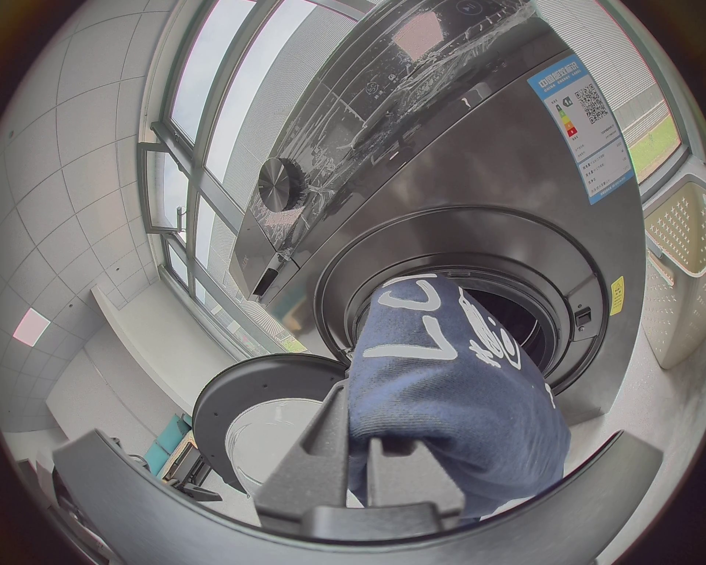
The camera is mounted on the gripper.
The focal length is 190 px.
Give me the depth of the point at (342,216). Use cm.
Approximately 18.6 cm

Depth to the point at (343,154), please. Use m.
Approximately 0.142 m

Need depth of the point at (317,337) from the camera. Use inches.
Approximately 14.7 in

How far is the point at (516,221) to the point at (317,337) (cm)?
Approximately 36.2 cm

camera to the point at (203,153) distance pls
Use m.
Approximately 1.087 m

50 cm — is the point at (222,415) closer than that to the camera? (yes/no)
Yes

